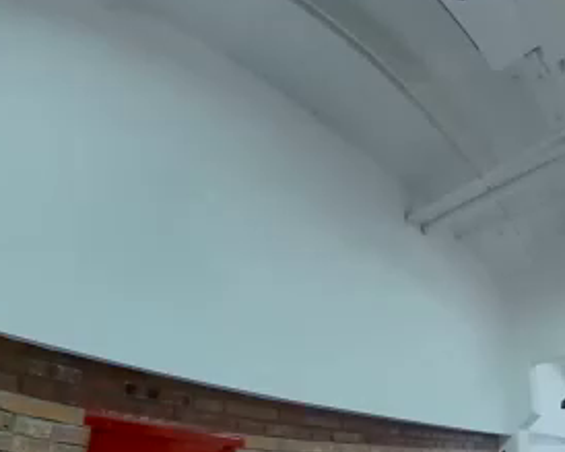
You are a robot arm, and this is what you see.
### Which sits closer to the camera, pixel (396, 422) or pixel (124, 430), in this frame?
pixel (124, 430)

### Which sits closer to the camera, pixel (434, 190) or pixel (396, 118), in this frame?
pixel (396, 118)

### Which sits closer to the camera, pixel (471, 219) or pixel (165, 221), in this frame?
pixel (165, 221)

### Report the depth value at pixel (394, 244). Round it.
6 ft

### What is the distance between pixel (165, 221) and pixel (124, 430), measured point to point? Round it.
2 ft

